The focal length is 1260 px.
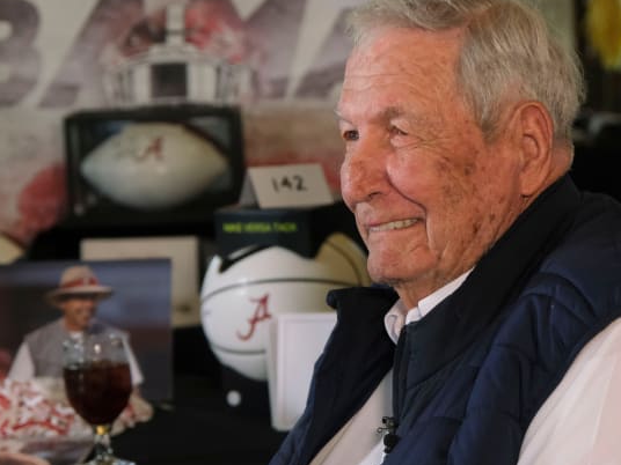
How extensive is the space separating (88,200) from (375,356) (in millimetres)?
1418

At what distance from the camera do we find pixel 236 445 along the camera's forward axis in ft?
5.89

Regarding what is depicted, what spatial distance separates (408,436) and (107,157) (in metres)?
1.58

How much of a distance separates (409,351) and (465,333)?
0.31 feet

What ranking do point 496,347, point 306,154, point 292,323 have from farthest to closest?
point 306,154, point 292,323, point 496,347

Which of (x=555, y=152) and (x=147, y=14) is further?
(x=147, y=14)

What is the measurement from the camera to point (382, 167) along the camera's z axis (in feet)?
4.34

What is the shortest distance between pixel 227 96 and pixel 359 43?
156cm

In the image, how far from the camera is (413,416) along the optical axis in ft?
4.08

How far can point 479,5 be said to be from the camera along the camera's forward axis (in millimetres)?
1277

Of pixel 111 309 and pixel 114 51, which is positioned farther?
pixel 114 51

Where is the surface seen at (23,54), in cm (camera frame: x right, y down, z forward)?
(-67, -41, 293)

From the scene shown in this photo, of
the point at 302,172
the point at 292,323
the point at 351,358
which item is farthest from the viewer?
the point at 302,172

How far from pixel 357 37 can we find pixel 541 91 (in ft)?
0.76

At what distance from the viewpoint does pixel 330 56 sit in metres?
2.90

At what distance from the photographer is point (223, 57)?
2.90m

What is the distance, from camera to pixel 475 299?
1274mm

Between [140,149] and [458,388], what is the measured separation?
152 centimetres

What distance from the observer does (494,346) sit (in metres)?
1.16

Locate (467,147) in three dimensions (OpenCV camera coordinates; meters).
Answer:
(0.16, -0.09, 1.28)

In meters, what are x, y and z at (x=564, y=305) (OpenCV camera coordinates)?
(0.23, 0.07, 1.14)

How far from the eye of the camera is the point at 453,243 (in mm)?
1302

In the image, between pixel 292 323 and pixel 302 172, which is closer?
pixel 292 323
